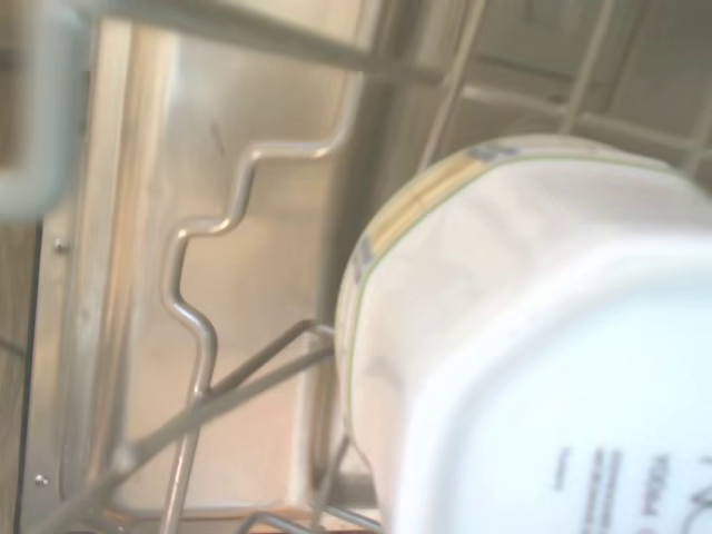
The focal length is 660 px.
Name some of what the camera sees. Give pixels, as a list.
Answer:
- white mug cup [534,355]

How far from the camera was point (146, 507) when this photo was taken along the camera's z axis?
1.209 feet

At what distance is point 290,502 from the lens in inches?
14.64

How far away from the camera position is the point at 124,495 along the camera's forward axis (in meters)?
0.37

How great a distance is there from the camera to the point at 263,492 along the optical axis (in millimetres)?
369
